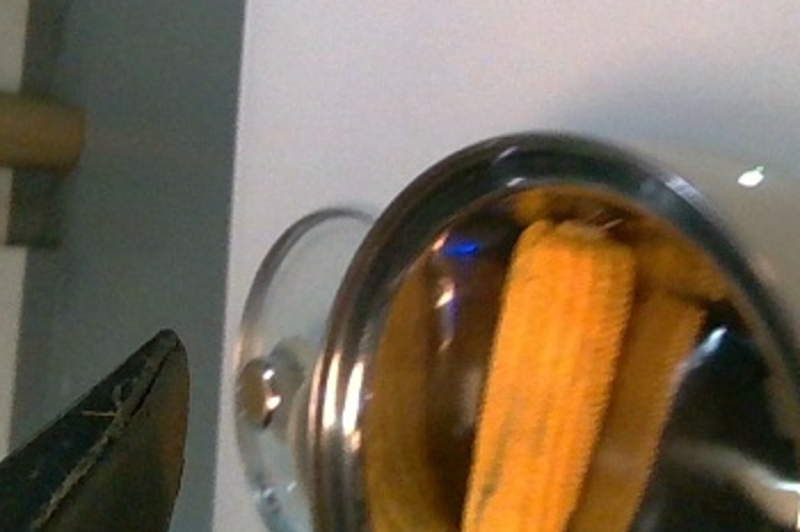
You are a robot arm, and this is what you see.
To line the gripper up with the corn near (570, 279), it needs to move 38 mm right.
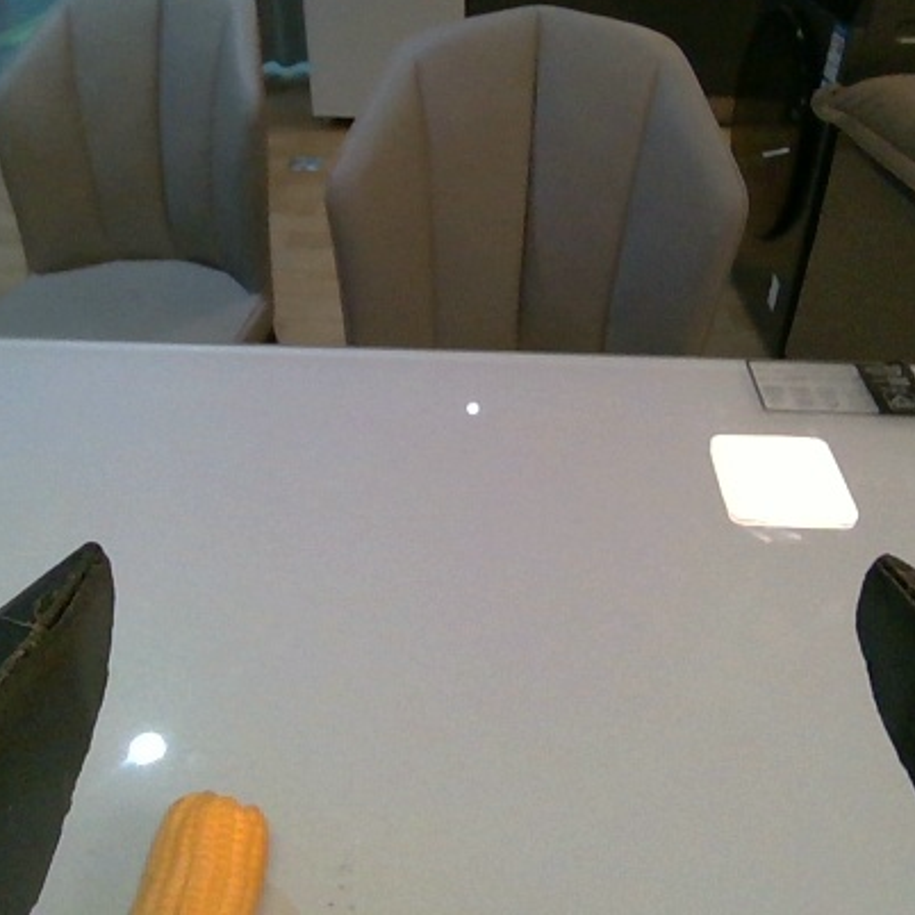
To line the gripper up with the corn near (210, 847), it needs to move 92 mm left.
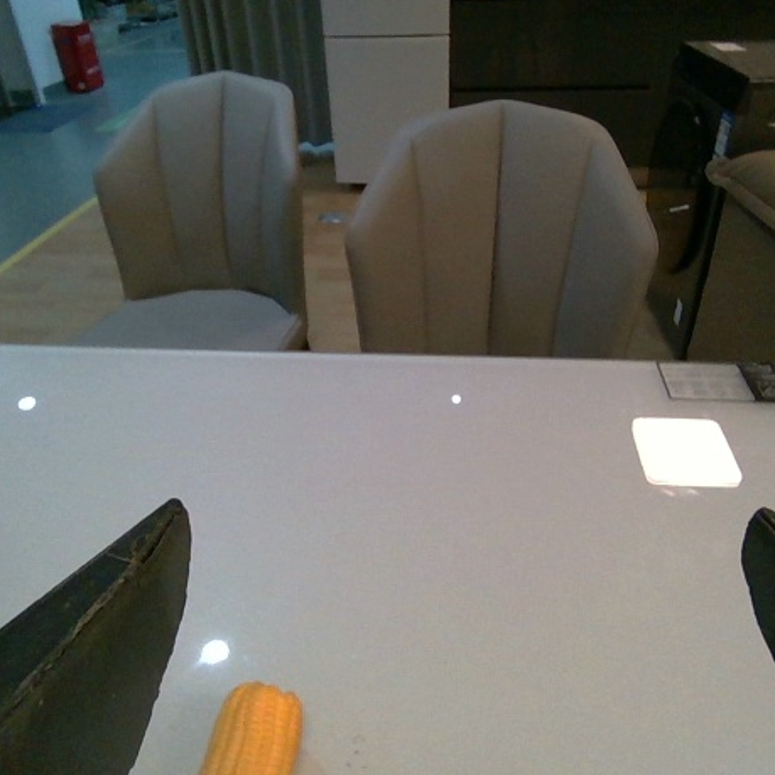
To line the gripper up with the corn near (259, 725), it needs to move 94 mm left.
